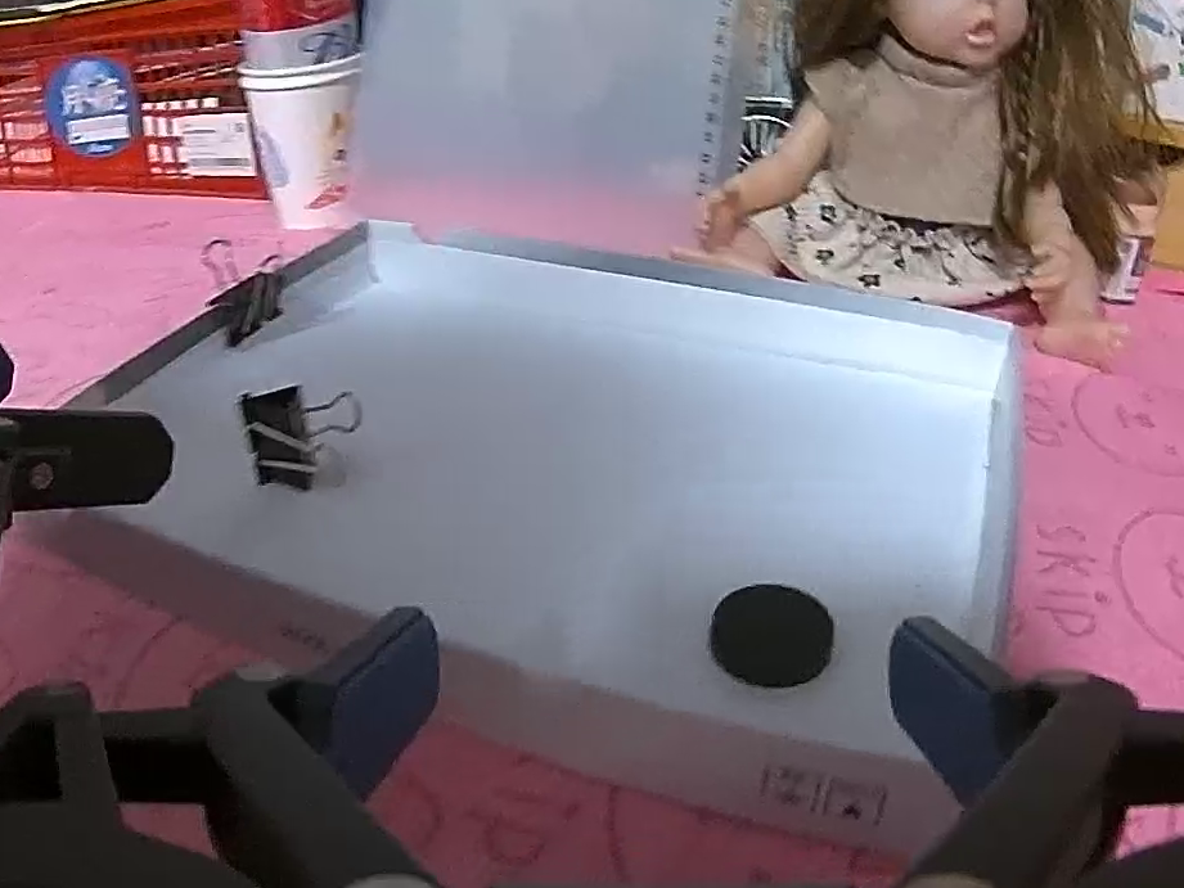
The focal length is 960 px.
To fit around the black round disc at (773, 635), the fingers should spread 3.3 centimetres.
